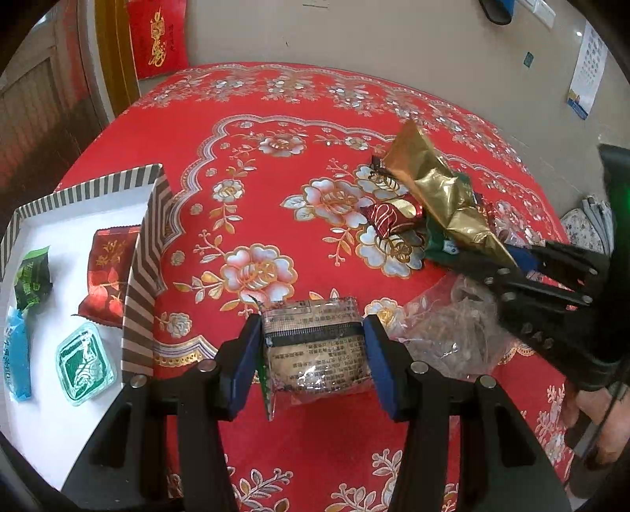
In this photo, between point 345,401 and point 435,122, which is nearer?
point 345,401

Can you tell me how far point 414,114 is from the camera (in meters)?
0.336

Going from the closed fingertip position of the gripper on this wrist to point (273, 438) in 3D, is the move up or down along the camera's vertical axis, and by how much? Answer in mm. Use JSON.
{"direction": "down", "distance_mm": 63}

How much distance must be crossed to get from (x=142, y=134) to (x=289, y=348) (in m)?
0.313

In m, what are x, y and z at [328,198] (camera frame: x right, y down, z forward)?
(0.014, -0.050, 0.195)

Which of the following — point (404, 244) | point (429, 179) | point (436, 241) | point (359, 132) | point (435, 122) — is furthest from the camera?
point (435, 122)

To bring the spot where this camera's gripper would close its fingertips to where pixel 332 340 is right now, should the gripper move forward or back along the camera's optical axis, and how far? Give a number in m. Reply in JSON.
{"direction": "back", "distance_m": 0.027}

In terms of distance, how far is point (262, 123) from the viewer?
245mm

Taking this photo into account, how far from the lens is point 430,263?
178 mm

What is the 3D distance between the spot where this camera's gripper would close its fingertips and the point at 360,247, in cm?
7.2

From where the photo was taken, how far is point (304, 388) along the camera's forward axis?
9.2 centimetres

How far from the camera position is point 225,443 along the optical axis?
9.8 cm

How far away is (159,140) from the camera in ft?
0.709

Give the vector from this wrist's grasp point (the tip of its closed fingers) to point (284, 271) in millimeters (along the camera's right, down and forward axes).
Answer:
(-18, -27, 26)

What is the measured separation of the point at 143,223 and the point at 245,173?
0.106 m

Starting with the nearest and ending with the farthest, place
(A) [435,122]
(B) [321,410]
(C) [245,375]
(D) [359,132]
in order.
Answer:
1. (C) [245,375]
2. (B) [321,410]
3. (D) [359,132]
4. (A) [435,122]

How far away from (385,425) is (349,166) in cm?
21.8

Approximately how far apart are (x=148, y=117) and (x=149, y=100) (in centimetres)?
8.8

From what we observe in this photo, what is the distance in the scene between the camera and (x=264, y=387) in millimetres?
98

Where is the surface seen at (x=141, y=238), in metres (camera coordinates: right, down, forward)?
(-0.098, -0.012, 0.113)

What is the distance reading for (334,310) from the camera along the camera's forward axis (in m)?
0.114

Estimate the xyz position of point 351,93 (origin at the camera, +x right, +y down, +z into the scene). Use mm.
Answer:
(67, -286, 340)

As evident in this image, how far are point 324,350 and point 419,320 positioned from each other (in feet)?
0.280

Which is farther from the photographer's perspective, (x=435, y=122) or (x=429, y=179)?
(x=435, y=122)

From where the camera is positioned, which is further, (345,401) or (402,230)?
(402,230)

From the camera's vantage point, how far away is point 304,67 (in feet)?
1.292

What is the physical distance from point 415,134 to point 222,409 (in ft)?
0.587
